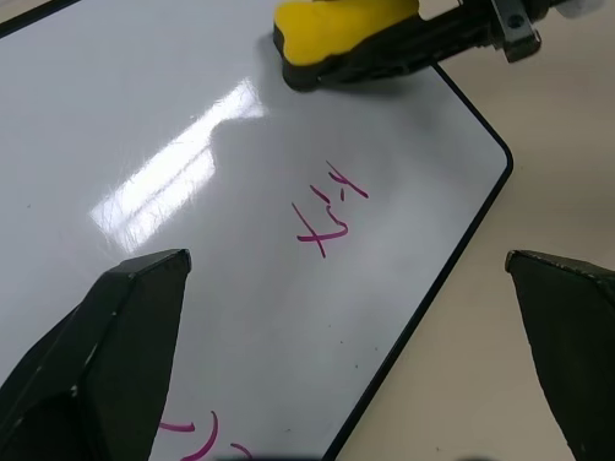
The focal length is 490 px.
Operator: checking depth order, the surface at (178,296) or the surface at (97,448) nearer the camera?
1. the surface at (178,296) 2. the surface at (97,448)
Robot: 2
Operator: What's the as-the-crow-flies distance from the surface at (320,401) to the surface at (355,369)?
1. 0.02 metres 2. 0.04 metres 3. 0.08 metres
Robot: 1
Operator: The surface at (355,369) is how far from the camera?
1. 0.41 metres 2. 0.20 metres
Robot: 2
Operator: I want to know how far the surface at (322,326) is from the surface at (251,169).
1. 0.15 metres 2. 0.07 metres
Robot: 2
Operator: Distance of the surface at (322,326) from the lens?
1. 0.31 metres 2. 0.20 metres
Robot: 2
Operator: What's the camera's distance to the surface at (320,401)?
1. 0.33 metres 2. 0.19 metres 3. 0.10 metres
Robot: 2
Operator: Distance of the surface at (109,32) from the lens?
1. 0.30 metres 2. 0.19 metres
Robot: 2
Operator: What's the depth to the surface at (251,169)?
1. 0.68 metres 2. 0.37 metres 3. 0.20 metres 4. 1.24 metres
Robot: 3
